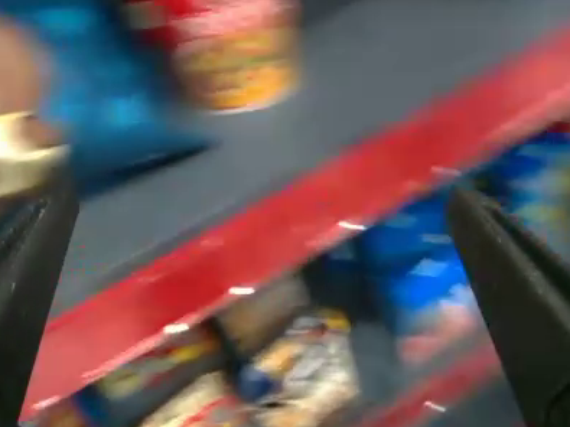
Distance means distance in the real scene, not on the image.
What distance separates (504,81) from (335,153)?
11.0 centimetres

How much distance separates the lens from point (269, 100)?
30.1 centimetres

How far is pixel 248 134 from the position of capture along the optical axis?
286mm

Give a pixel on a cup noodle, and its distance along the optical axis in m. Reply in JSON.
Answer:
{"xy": [224, 32], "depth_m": 0.253}

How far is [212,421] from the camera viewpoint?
567 millimetres

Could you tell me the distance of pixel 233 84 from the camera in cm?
28.3

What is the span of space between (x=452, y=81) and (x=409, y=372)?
0.424 meters

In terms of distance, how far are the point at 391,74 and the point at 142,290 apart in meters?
0.200

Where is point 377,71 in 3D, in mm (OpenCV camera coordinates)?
(57, -89, 309)

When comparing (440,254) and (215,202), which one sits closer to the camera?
(215,202)

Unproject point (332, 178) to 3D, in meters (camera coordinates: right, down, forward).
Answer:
(0.026, -0.019, 0.268)

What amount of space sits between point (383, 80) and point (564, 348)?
241 millimetres

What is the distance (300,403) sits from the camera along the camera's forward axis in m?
0.507

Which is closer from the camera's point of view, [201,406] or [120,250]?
[120,250]

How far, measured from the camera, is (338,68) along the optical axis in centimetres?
31.6

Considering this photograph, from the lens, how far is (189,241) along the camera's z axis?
0.817ft

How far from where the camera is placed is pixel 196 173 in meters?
0.272

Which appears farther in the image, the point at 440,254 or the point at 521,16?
the point at 440,254
